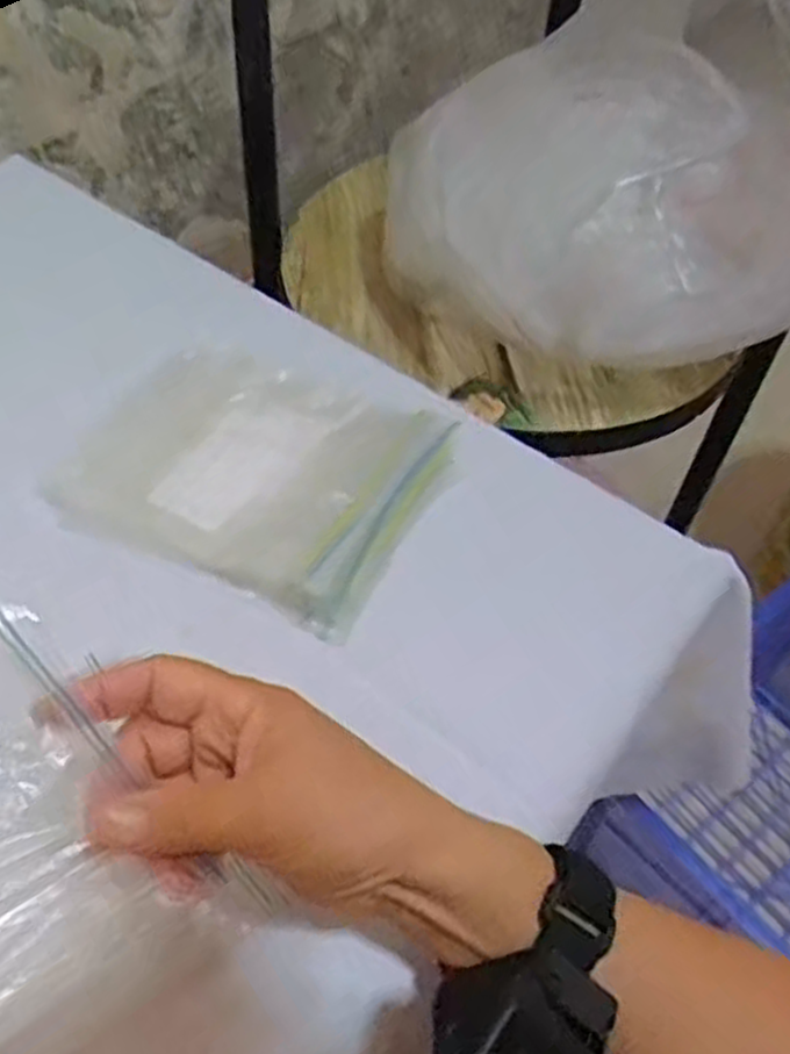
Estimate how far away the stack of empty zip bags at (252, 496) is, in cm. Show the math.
Endpoints: (112, 408), (402, 542)
True span: about 17.1 cm
Span in pixels = sqrt((402 - 112)^2 + (542 - 408)^2) = 319 px
Focal length: about 920 px
Distance = focal length * true span / span in pixels = 920 * 17.1 / 319 = 49.3 cm
